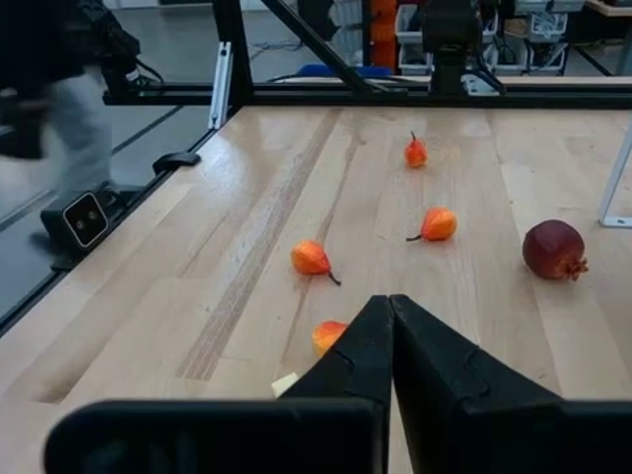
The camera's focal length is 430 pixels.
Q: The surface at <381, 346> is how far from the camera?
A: The camera is 7.5cm from the surface at <381, 346>.
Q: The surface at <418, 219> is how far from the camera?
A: The camera is 44.1cm from the surface at <418, 219>.
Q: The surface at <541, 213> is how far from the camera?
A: The camera is 42.8cm from the surface at <541, 213>.
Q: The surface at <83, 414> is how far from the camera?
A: The camera is 3.6cm from the surface at <83, 414>.
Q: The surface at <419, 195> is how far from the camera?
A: The camera is 48.0cm from the surface at <419, 195>.
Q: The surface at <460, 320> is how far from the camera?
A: The camera is 32.4cm from the surface at <460, 320>.
